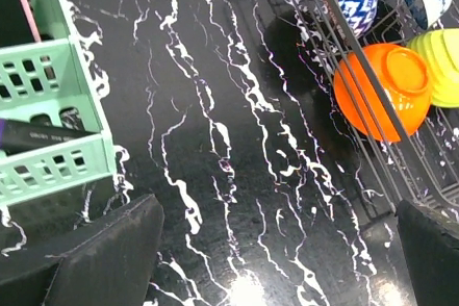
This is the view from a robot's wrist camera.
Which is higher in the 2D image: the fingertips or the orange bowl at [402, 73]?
The orange bowl at [402, 73]
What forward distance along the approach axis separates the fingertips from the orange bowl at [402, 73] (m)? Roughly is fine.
Approximately 0.26 m
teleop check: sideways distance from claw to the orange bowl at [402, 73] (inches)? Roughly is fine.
Right 5 in
